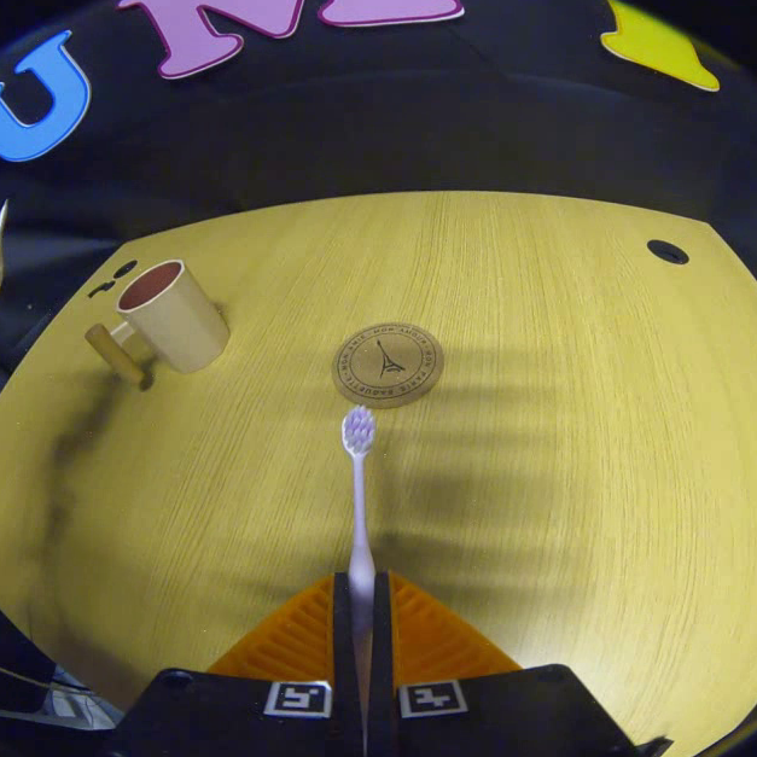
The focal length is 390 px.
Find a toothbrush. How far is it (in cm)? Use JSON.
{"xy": [357, 428], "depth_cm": 17.7}
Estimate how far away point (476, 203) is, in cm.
44.4
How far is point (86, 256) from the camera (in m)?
0.642
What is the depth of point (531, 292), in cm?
33.0
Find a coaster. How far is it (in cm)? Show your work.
Position in the image: (389, 361)
Endpoints: (335, 365), (442, 365)
Size in the image = 442 - 335 = 107 px
True size ≈ 9.0 cm
Depth = focal length * true size / size in the image = 390 * 9.0 / 107 = 32.8 cm
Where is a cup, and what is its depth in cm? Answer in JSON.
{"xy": [164, 307], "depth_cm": 30.9}
